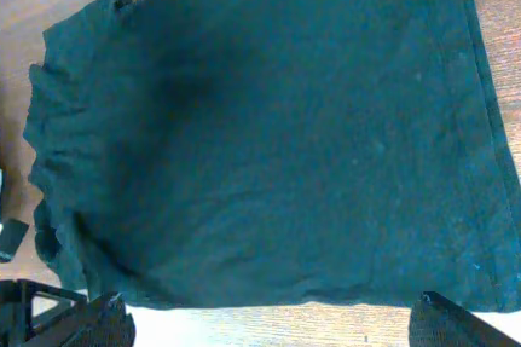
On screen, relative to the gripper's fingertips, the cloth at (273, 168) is higher.
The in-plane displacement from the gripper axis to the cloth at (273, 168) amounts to 0.3 centimetres to the right and 9.1 centimetres down.
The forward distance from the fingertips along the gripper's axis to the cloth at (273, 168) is 28.6 centimetres.
